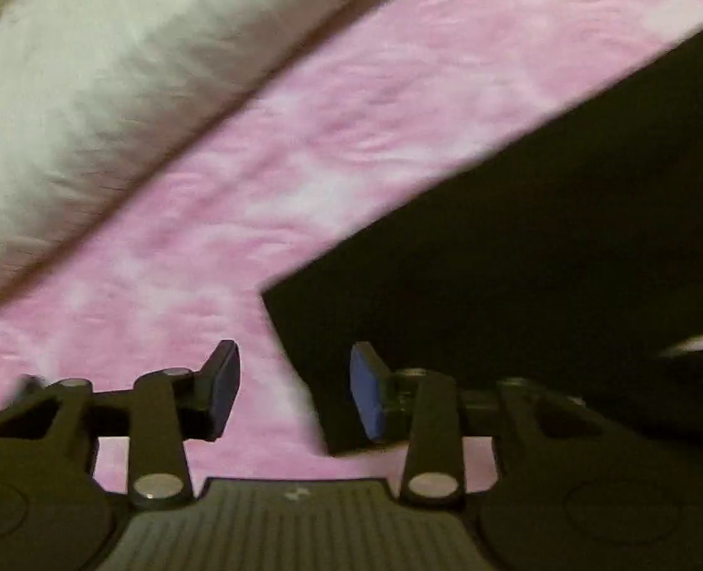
- Need depth of the pink rose-print bedspread at pixel <432, 46> from the camera.
[A] 730 millimetres
[B] 339 millimetres
- [B]
- I want the depth gap: how far behind the black garment at pixel <589, 215> is the spot at <376, 266>?
[A] 91 millimetres
[B] 52 millimetres
- [B]
- Pick the farther one: the spot at <36, 59> or the spot at <571, 122>.
[A] the spot at <571, 122>
[B] the spot at <36, 59>
- [B]
- From this vantage point, how far off is the spot at <526, 273>?
[A] 272 millimetres
[B] 462 millimetres
- [A]
